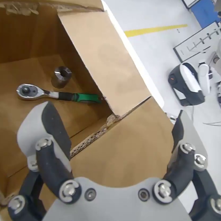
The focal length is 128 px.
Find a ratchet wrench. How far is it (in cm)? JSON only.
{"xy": [50, 94], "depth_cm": 29.6}
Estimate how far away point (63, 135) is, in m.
0.10
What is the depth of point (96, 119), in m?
0.36
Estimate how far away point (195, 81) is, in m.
1.90
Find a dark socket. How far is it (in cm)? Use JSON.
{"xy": [61, 77], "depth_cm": 29.4}
